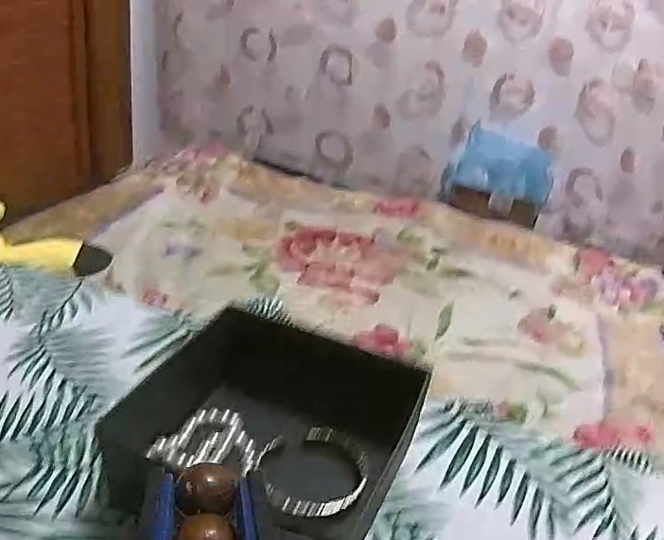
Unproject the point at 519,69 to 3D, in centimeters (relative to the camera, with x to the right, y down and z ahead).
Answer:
(68.5, -70.9, 190.9)

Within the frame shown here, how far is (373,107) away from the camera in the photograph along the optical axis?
210.6cm

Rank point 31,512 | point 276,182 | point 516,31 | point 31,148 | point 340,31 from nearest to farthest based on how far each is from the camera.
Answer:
1. point 31,512
2. point 31,148
3. point 276,182
4. point 516,31
5. point 340,31

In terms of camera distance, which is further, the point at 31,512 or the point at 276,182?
the point at 276,182

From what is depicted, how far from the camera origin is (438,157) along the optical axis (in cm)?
211.8

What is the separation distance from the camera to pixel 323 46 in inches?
81.26

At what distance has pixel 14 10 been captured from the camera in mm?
1034

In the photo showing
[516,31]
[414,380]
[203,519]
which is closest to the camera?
[203,519]

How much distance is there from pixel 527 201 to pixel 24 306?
5.848ft

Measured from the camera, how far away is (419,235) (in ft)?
4.43

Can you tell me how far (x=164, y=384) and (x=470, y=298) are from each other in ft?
2.97

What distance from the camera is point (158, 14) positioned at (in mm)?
2185

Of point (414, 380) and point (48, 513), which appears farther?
point (414, 380)

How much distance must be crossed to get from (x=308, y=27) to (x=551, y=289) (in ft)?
4.47

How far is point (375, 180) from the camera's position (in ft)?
7.26

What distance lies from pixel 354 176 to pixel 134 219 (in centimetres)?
120.6

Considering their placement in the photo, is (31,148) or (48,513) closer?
(48,513)

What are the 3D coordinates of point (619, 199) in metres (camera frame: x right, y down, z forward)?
(1.043, -0.277, 1.913)

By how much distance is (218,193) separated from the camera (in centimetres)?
140.4

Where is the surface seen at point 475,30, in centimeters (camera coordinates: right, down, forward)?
(53.4, -84.1, 190.0)

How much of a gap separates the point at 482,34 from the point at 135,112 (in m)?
1.48

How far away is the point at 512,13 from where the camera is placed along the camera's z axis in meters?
1.84

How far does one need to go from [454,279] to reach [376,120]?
3.613ft
